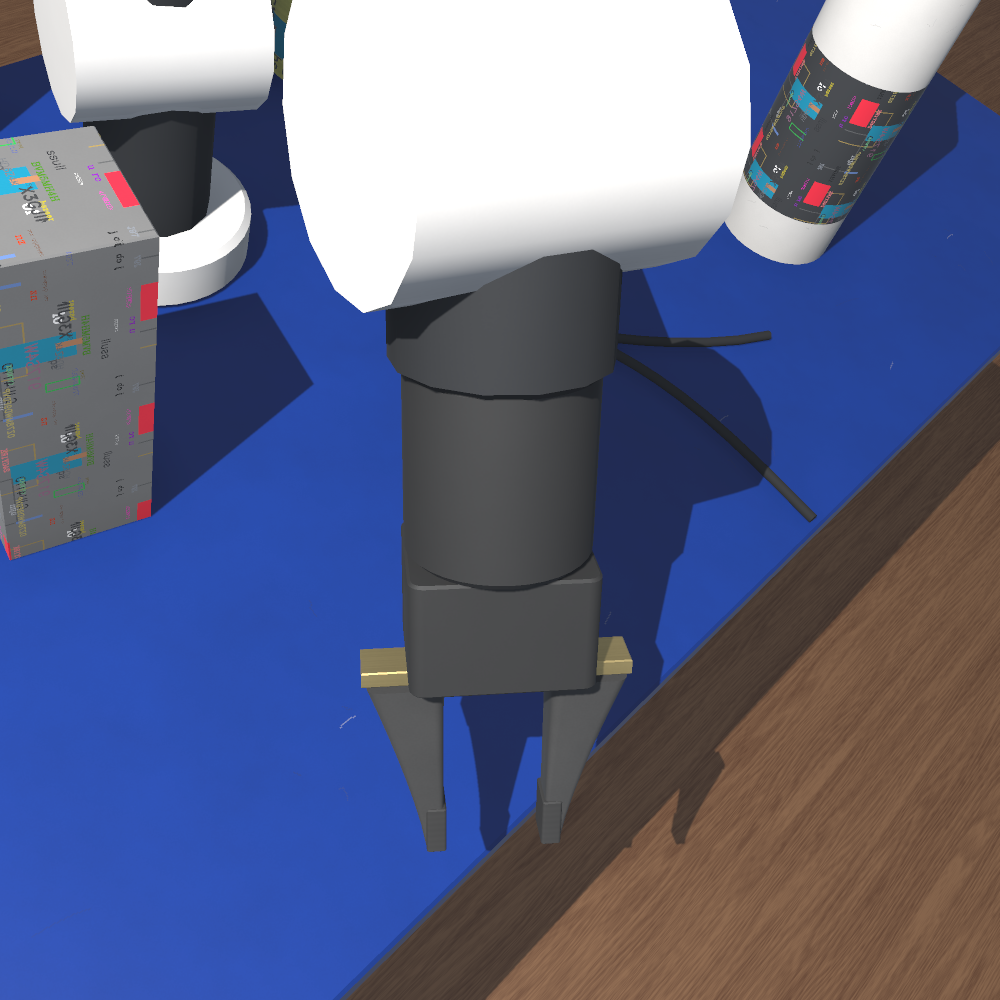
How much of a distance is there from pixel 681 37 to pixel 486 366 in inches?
4.02

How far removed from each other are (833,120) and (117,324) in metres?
0.525

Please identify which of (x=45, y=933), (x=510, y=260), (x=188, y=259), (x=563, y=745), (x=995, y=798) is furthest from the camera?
(x=995, y=798)

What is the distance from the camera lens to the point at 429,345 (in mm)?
339

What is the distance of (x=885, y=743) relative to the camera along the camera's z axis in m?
1.762

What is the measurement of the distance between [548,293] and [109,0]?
1.205 feet

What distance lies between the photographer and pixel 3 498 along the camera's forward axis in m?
0.550

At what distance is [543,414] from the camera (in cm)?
34.8

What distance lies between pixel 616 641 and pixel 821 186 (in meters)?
0.529

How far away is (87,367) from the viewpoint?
1.675 feet

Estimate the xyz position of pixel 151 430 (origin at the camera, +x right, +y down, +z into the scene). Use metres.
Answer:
(-0.168, -0.034, 0.569)

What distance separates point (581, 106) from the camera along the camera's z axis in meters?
0.299

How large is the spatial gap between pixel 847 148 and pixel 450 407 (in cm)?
57.2

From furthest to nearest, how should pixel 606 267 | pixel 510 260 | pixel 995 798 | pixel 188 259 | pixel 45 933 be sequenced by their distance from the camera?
pixel 995 798
pixel 188 259
pixel 45 933
pixel 606 267
pixel 510 260

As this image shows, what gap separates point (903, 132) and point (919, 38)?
1.062 ft

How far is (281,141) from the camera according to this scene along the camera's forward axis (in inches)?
32.78

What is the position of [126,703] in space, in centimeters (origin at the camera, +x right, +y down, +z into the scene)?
(-17.9, 9.7, 56.4)

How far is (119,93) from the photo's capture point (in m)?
0.599

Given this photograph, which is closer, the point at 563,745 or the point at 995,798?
the point at 563,745

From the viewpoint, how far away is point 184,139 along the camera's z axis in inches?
25.70

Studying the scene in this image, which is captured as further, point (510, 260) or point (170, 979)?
point (170, 979)

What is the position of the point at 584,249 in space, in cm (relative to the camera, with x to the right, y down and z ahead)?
(2.3, -7.0, 32.7)
